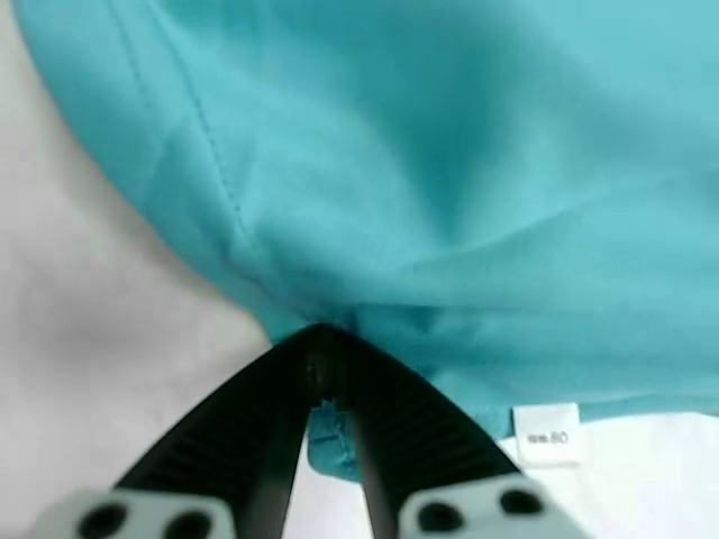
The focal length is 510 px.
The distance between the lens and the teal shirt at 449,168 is 4.7 inches.
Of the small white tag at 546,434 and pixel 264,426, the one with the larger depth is the small white tag at 546,434.
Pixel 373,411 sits 4.0 inches from the camera.
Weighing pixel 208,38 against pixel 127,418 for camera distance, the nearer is pixel 208,38.
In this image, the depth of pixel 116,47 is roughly 4.2 inches.
